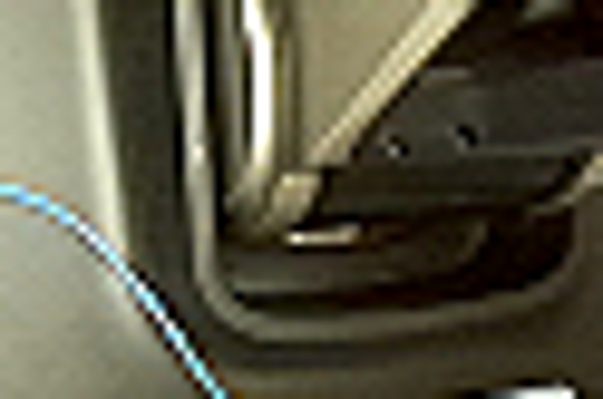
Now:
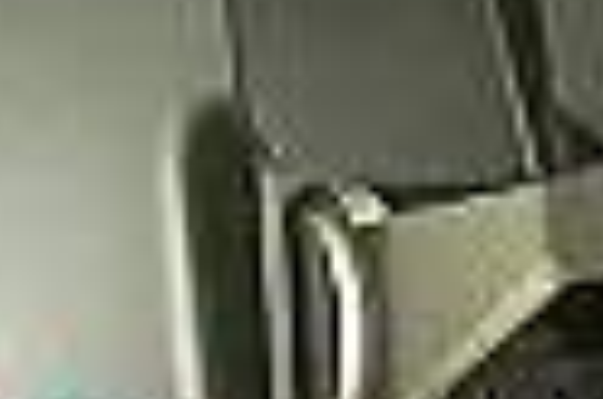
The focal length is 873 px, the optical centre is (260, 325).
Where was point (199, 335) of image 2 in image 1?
[111, 102]
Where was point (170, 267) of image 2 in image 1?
[79, 29]
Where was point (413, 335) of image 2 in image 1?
[325, 81]
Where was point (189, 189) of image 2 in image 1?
out of view
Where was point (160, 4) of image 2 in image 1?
out of view
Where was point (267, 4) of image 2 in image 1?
out of view
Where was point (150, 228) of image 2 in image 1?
out of view
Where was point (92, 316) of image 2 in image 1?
out of view
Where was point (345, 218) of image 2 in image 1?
out of view
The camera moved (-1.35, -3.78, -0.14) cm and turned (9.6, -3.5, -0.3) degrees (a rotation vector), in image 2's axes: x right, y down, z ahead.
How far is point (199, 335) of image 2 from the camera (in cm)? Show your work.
In image 1: (111, 102)
Lens distortion: small
Without the rotation = (111, 102) rotated by (-9.6, 3.5, 0.3) degrees = (170, 253)
Parallax in y = 253 - 335 = -82 px
Pixels from centre = 253 - 325 = -72 px
Depth = (focal length * move down - pixels from centre * move ahead) / parallax = (873 * (-3.78) - (-72) * (-0.14)) / (-82) = (-3299.94 - 10.08) / (-82) = -3310.02 / (-82) = 40.4 cm
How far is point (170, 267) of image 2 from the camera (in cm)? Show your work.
In image 1: (79, 29)
Lens distortion: small
Without the rotation = (79, 29) rotated by (-9.6, 3.5, 0.3) degrees = (141, 186)
Parallax in y = 186 - 267 = -81 px
Pixels from centre = 186 - 325 = -139 px
Depth = (focal length * move down - pixels from centre * move ahead) / parallax = (873 * (-3.78) - (-139) * (-0.14)) / (-81) = (-3299.94 - 19.46) / (-81) = -3319.4 / (-81) = 41.0 cm
